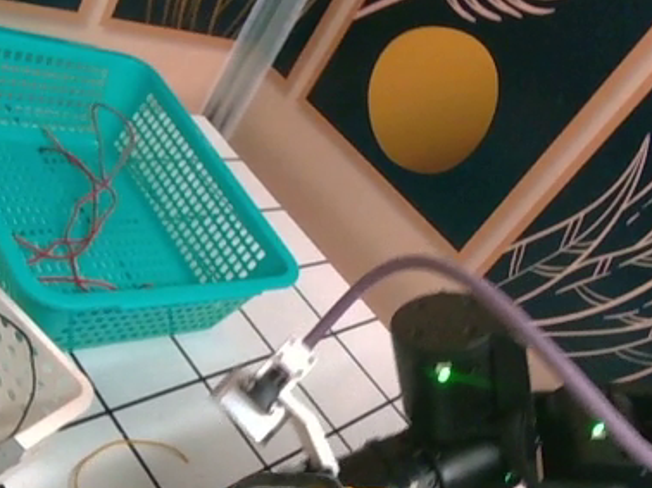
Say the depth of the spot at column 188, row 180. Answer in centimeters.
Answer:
Close to 71.5 cm.
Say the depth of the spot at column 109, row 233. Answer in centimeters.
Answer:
Close to 68.7 cm.
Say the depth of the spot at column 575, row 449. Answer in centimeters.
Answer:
Close to 34.5 cm.
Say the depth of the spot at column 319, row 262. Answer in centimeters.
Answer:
Close to 87.1 cm.
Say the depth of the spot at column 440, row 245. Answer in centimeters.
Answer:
Close to 85.9 cm.
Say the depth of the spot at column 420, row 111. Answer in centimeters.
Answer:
Close to 85.9 cm.
